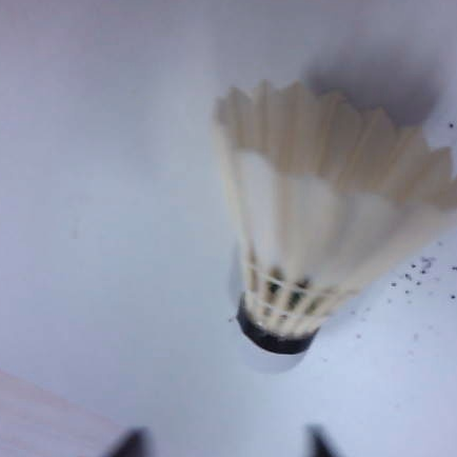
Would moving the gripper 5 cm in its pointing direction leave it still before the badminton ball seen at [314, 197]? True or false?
false

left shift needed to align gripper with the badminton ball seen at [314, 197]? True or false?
false

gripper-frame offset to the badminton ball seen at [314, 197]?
1.7 cm right; 3.4 cm up; 3.7 cm forward

